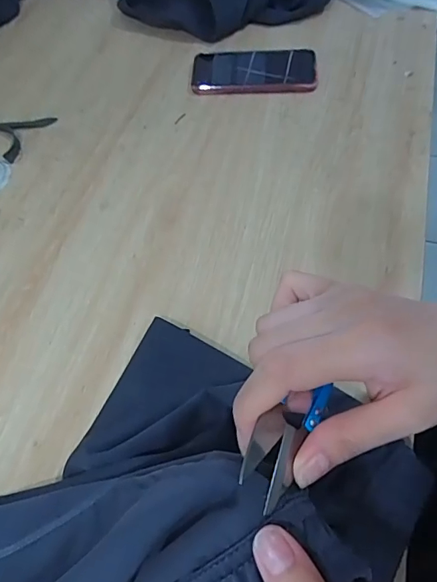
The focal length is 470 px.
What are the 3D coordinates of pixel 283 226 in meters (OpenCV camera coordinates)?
(0.067, -0.066, 0.483)

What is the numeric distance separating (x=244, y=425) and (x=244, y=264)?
0.913ft

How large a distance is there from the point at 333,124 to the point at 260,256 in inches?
8.67

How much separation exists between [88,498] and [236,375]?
13.4 cm

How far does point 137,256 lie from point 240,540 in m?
0.344

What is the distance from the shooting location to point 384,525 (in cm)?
28.7

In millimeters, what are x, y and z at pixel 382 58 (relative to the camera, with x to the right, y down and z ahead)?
(225, -318, 643)

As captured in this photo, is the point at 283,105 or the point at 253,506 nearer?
the point at 253,506

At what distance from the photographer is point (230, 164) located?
1.743 ft

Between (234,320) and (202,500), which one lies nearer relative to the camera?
(202,500)

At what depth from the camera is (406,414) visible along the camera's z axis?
0.632 feet

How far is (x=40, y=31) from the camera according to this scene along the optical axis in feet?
2.453

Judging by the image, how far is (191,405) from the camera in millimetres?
340

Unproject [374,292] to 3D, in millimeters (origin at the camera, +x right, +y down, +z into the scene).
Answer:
(76, 1, 227)

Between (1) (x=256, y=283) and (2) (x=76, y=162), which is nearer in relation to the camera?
(1) (x=256, y=283)

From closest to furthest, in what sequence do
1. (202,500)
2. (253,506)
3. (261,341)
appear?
(253,506)
(261,341)
(202,500)

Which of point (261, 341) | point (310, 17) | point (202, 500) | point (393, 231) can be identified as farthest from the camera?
point (310, 17)

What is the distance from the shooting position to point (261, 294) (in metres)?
0.439

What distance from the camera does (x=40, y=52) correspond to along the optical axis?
0.712 m

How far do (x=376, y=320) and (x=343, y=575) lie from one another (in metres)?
0.101

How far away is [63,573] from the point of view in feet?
0.949

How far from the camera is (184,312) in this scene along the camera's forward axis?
438mm

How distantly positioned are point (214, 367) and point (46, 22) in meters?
0.669
